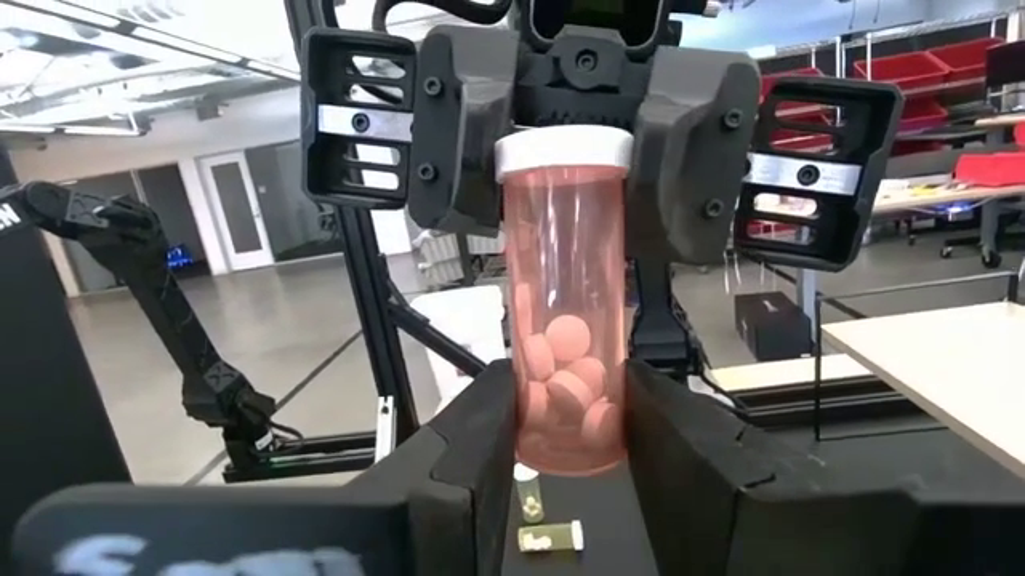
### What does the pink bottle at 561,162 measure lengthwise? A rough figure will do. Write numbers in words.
Seven centimetres.

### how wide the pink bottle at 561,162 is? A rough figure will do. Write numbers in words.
Two centimetres.

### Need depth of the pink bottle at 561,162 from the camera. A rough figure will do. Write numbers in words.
Nine centimetres.

